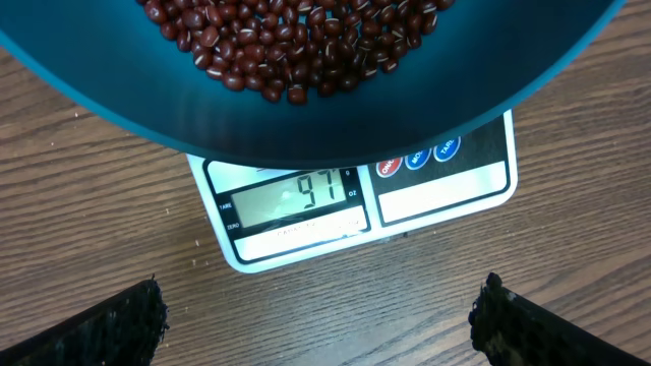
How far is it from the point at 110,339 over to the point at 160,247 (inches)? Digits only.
4.3

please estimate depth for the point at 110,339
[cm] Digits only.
7.4

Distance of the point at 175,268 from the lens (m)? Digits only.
0.177

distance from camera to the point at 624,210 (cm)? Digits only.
18.7

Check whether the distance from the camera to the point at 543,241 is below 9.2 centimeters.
No.

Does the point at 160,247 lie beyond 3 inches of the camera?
Yes.

